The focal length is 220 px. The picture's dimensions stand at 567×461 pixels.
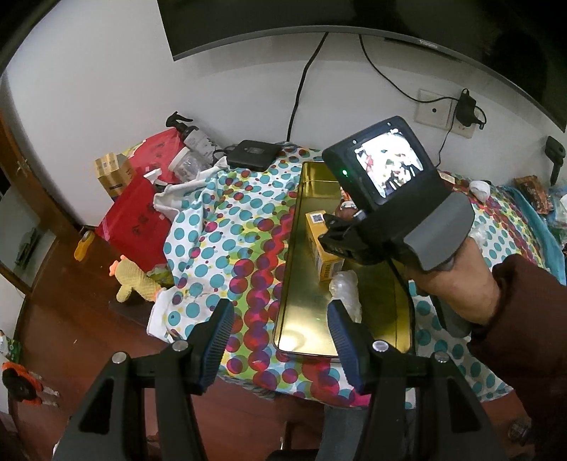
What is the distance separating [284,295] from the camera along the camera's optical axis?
264 mm

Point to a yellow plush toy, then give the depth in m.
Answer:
[133,280], 0.448 m

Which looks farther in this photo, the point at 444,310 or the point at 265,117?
the point at 265,117

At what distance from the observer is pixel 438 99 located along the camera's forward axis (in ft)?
0.972

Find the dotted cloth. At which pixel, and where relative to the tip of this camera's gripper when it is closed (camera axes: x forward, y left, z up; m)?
(212,227), offset (0.259, 0.124, 0.067)

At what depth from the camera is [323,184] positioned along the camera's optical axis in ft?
1.370

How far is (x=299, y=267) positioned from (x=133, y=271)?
1.377ft

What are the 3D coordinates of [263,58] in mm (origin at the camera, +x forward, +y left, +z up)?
(340, 35, 400)

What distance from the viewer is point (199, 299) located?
0.997 feet

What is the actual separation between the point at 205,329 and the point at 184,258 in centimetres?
33.2

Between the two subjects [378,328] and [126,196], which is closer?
[378,328]

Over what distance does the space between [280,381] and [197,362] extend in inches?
7.98

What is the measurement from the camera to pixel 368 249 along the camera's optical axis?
16.6cm

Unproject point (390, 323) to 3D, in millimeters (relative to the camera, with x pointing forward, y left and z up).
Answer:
(246, -146, -104)

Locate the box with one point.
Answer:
(319, 248)

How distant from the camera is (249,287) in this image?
310 mm

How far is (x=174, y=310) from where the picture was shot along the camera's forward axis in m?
0.297

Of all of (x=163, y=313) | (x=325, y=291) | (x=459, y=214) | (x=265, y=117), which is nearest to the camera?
(x=459, y=214)

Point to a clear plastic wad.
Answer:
[343, 283]

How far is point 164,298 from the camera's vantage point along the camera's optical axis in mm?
438

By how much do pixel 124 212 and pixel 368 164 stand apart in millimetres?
415
